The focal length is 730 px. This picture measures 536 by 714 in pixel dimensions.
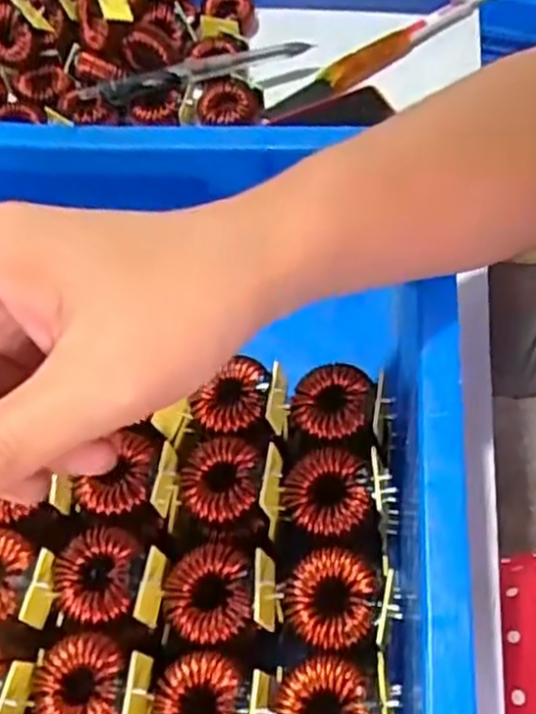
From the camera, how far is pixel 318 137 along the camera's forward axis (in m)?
0.333

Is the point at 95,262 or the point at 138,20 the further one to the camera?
the point at 138,20

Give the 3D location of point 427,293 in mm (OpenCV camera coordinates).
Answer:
(61, -24, 276)

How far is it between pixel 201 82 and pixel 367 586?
1.128 feet

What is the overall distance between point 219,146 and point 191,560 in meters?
0.181

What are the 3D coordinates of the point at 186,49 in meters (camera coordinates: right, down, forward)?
(-0.053, -0.203, 0.490)

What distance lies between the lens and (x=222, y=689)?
0.825 ft

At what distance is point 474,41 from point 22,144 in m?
0.340

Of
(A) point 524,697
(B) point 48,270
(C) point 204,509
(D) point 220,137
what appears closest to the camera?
(B) point 48,270

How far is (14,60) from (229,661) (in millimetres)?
387

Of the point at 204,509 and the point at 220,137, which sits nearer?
the point at 204,509

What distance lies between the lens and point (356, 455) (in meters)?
0.291

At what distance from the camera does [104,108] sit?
1.516 ft

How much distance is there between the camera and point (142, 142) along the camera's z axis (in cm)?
33.6

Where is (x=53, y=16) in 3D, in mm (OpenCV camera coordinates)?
(-134, -214, 471)

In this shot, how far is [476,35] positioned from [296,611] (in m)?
0.436

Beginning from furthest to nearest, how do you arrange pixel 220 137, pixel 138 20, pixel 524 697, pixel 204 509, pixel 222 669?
pixel 138 20 → pixel 524 697 → pixel 220 137 → pixel 204 509 → pixel 222 669

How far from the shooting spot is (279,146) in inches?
13.04

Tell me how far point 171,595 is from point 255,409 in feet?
0.263

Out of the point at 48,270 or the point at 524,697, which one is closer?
the point at 48,270

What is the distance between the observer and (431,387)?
26.4 centimetres

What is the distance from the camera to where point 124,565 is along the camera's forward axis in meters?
0.276

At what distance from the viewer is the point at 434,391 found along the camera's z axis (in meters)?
0.263
